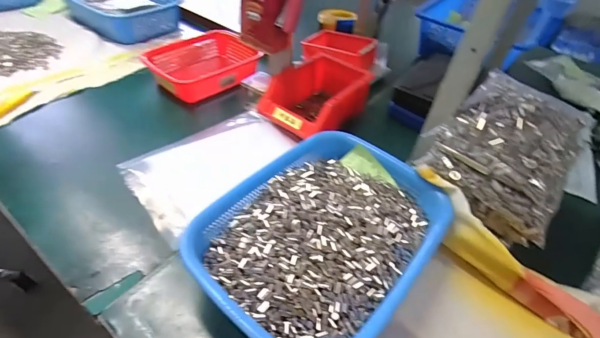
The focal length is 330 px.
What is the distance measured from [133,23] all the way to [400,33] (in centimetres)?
62.8

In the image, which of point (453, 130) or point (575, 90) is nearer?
point (453, 130)

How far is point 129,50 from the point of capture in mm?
745

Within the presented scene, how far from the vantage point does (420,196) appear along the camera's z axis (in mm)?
438

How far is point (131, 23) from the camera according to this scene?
2.375 feet

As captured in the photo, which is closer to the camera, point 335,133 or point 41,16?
point 335,133

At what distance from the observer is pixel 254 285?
12.73 inches

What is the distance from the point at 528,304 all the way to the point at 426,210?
148 millimetres

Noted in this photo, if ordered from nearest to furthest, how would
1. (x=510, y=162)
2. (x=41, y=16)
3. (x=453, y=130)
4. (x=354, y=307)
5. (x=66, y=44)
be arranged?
(x=354, y=307) < (x=510, y=162) < (x=453, y=130) < (x=66, y=44) < (x=41, y=16)

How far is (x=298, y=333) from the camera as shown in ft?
1.002

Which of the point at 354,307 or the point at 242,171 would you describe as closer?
the point at 354,307

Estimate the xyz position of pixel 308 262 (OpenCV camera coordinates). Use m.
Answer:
(0.008, 0.096, 0.342)

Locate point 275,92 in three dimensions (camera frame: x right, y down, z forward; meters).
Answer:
(-0.041, -0.131, 0.571)

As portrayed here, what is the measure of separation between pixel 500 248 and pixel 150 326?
0.378 metres

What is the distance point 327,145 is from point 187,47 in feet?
1.452

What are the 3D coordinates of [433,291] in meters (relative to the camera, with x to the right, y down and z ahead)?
(0.155, 0.143, 0.389)

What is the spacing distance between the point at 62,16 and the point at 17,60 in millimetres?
233

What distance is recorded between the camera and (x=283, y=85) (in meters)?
0.575

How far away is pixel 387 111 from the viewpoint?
642 mm

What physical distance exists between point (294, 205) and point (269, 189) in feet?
0.140

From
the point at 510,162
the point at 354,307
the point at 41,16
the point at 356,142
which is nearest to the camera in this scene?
the point at 354,307

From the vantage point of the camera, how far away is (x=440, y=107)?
45.3 cm

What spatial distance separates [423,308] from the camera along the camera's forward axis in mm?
375
